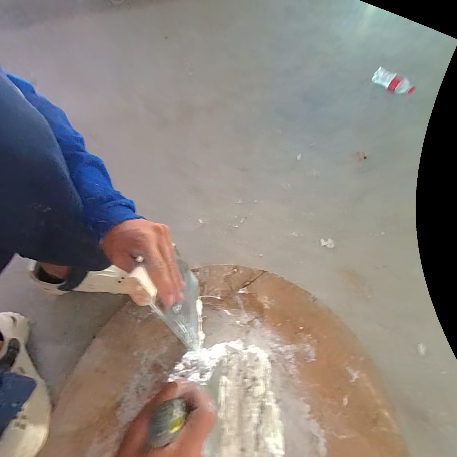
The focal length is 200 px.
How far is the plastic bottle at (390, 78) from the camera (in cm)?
103.2
